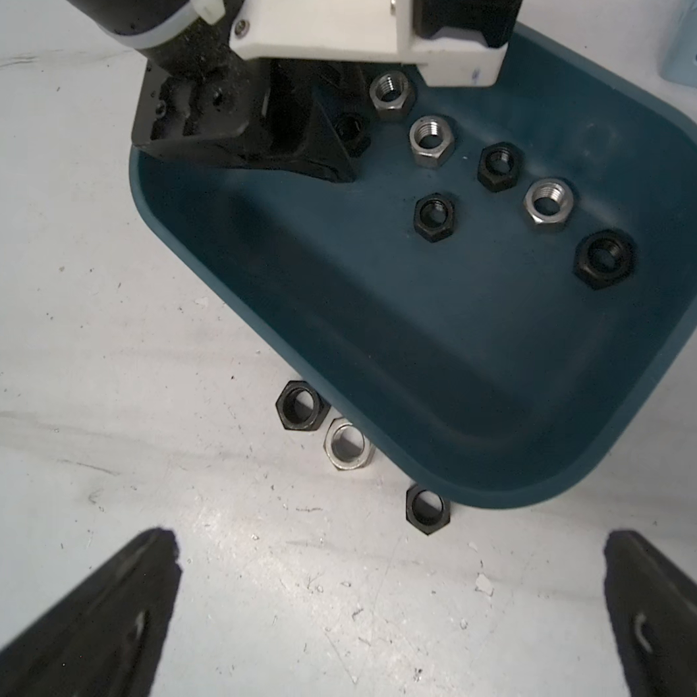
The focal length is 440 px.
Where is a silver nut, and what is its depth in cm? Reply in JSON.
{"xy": [431, 135], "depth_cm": 25.7}
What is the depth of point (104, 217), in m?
0.287
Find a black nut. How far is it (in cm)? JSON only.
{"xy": [607, 250], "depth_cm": 22.4}
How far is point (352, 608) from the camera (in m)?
0.211
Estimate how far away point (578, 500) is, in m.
0.205
